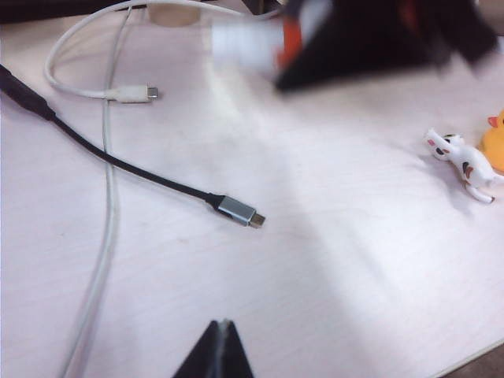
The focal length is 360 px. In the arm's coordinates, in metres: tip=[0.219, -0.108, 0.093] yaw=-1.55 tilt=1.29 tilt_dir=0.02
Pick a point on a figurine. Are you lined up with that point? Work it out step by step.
Figurine: at (465, 164)
Going straight down, the gripper lands: below the picture
Error right in the picture ≈ 0.140 m
Error up in the picture ≈ 0.135 m
Picture right, in the arm's axes = (cos(yaw), sin(yaw)) = (cos(-1.55), sin(-1.55)) = (0.021, -1.000)
Picture up, in the arm's axes = (-sin(yaw), cos(yaw)) = (1.000, 0.021)
Move = error right × picture right + error up × picture up = 0.140 × (0.021, -1.000) + 0.135 × (1.000, 0.021) = (0.138, -0.137) m
Target = tip + move = (0.219, -0.108) + (0.138, -0.137) = (0.357, -0.245) m
Distance to move = √(0.138² + (-0.137)²) = 0.194 m
Lined up (within 0.02 m)? 0.194 ≥ 0.02, so no
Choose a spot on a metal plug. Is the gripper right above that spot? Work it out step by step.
Metal plug: at (237, 211)
Going straight down, the gripper lands: below the picture
Error right in the picture ≈ -0.002 m
Error up in the picture ≈ 0.096 m
Picture right, in the arm's axes = (cos(yaw), sin(yaw)) = (cos(-1.55), sin(-1.55)) = (0.021, -1.000)
Picture up, in the arm's axes = (-sin(yaw), cos(yaw)) = (1.000, 0.021)
Move = error right × picture right + error up × picture up = -0.002 × (0.021, -1.000) + 0.096 × (1.000, 0.021) = (0.096, 0.004) m
Target = tip + move = (0.219, -0.108) + (0.096, 0.004) = (0.315, -0.104) m
Distance to move = √(0.096² + 0.004²) = 0.096 m
Lined up (within 0.02 m)? 0.096 ≥ 0.02, so no
